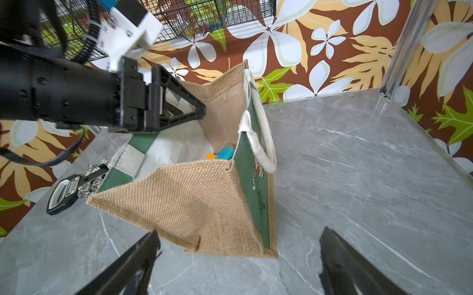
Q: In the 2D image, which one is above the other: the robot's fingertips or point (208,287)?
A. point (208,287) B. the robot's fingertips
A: B. the robot's fingertips
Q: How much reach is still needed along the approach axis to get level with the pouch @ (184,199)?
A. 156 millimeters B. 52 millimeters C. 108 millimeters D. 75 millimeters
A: C. 108 millimeters
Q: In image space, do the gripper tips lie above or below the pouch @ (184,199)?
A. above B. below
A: B. below
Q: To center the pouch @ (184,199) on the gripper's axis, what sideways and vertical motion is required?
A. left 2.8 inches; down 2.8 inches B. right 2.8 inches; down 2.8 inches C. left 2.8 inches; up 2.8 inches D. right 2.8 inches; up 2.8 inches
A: A. left 2.8 inches; down 2.8 inches
